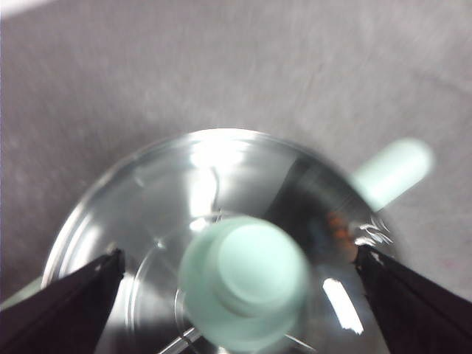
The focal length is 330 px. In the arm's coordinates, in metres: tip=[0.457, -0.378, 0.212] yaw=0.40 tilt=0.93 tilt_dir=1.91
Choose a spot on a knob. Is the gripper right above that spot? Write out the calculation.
Knob: at (244, 284)
Going straight down, the gripper lands at: (244, 257)
Error right in the image ≈ -0.001 m
Error up in the image ≈ -0.013 m
Image right, in the arm's axes = (cos(yaw), sin(yaw)) = (cos(0.40), sin(0.40)) = (0.921, 0.389)
Image up, in the arm's axes = (-sin(yaw), cos(yaw)) = (-0.389, 0.921)
Move = error right * image right + error up * image up = -0.001 * (0.921, 0.389) + (-0.013) * (-0.389, 0.921) = (0.004, -0.012) m
Target = tip + move = (0.457, -0.378) + (0.004, -0.012) = (0.461, -0.390) m
Length of the move = sqrt(0.004^2 + (-0.012)^2) = 0.013 m
Lined up (within 0.02 m)? 0.013 < 0.02, so yes
